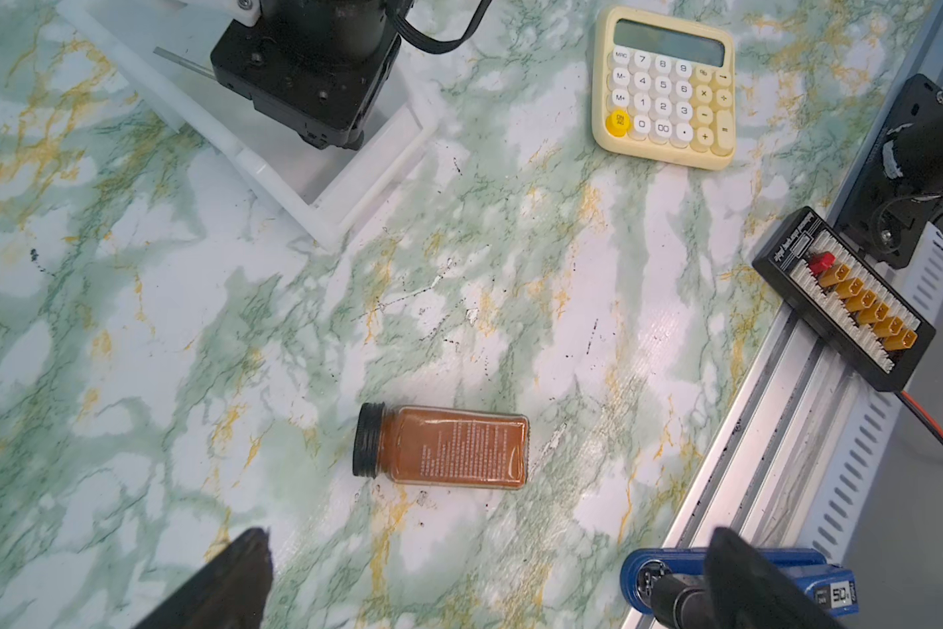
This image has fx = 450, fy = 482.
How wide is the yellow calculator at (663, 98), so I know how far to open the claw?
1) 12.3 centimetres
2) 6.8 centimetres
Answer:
1
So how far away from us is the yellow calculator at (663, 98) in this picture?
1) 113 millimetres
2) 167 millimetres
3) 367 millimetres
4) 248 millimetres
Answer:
3
